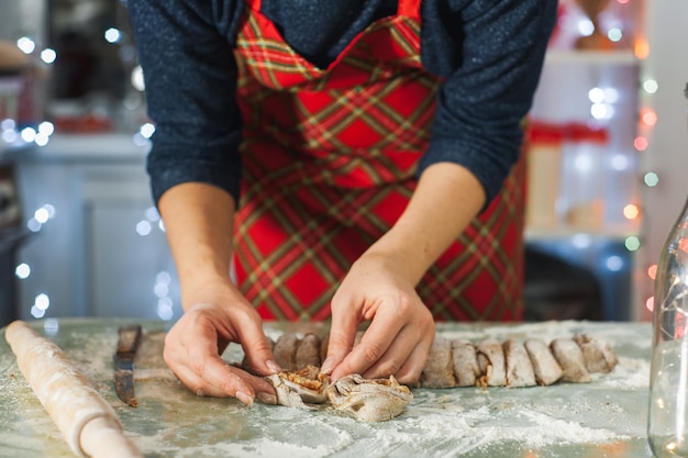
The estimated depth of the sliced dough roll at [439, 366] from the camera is 4.9ft.
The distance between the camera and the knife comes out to 5.0ft.
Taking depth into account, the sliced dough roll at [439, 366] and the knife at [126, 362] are 1.1ft apart.
